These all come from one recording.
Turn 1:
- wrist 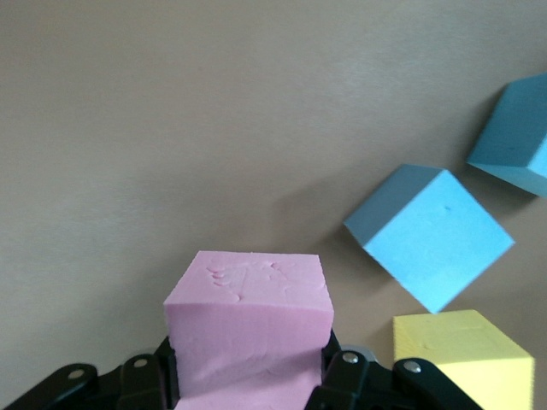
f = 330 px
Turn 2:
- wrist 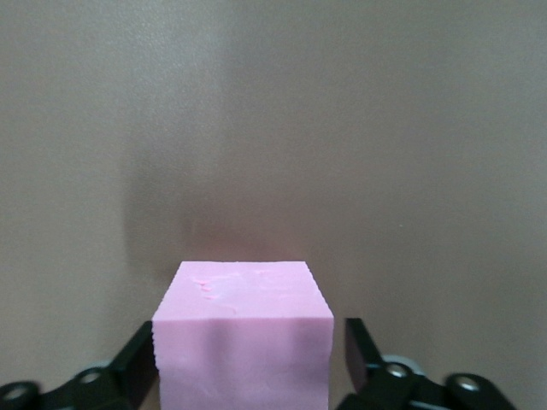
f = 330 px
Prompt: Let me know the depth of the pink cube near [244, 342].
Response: roughly 11.5 cm

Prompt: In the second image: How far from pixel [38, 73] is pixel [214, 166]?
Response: roughly 8.8 cm

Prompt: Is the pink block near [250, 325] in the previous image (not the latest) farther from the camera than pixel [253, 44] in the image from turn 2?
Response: no

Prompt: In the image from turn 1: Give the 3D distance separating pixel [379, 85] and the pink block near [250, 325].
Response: roughly 17.7 cm

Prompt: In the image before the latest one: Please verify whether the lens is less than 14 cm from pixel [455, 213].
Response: no

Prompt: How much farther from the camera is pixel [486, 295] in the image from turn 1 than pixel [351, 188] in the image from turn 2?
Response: 8.1 cm

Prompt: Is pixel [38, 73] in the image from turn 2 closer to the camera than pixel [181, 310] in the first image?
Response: no

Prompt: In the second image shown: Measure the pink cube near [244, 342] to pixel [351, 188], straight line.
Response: roughly 9.3 cm

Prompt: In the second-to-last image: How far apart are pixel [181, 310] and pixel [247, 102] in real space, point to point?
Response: roughly 15.2 cm

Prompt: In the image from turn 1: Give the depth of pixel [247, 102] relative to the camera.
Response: roughly 22.4 cm

